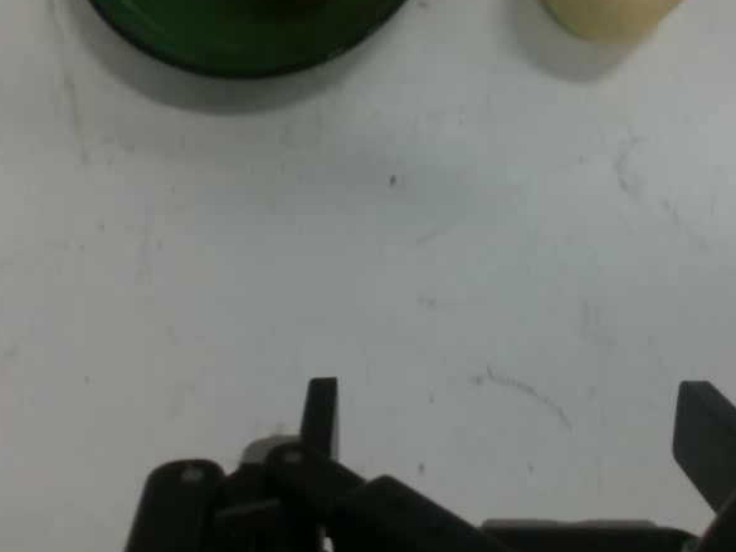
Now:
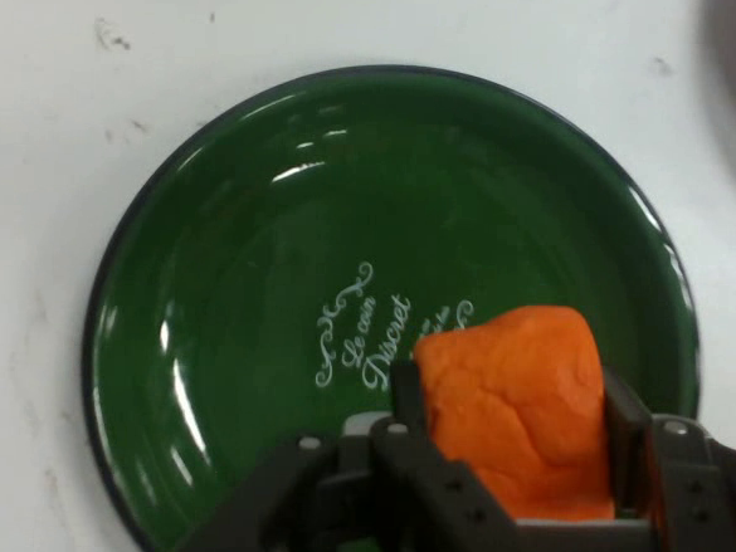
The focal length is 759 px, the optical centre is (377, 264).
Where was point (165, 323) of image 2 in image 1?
out of view
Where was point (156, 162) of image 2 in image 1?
out of view
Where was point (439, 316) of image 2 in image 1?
out of view
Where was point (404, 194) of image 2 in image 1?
out of view
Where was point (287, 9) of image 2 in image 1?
out of view
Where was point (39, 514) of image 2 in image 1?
[44, 23]
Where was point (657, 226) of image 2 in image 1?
out of view
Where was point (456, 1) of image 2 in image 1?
out of view
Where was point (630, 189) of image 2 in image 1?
out of view
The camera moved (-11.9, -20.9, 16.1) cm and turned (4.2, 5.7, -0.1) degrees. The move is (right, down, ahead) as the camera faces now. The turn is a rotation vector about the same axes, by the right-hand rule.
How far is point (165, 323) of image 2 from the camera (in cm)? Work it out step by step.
Match in image 1: out of view, so can't triangulate
Depth ≈ 30.0 cm
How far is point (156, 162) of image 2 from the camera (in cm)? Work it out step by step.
Match in image 1: out of view, so can't triangulate
Depth ≈ 32.5 cm
